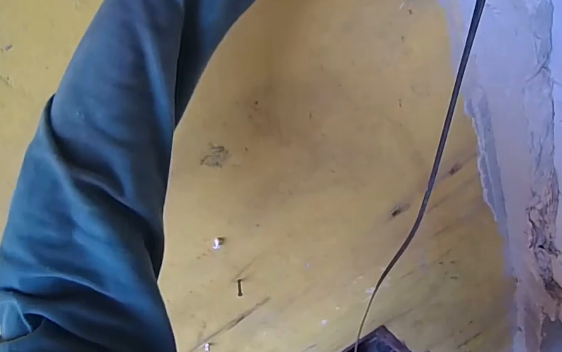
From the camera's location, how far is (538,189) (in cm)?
50.3

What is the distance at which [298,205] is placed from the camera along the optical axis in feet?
1.71

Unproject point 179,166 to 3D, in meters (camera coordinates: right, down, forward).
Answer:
(-0.104, -0.009, 0.435)

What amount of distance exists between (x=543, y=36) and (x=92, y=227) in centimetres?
37.4

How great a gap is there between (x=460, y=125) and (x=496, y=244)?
349 millimetres

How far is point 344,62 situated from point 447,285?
53.4 centimetres

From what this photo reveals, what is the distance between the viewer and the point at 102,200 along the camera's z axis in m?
0.23

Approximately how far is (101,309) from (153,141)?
104 mm

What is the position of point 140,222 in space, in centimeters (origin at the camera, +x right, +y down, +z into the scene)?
(-8.6, 2.8, 25.3)

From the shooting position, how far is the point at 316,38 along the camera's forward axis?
40.2cm

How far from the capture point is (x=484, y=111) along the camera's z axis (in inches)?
19.99

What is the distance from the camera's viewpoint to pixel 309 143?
0.47 m

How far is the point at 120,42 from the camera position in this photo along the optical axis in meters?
0.22

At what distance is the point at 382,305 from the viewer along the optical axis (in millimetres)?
715

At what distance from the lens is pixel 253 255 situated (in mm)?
542

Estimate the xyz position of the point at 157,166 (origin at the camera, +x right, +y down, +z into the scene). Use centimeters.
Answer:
(-7.6, -0.5, 25.8)
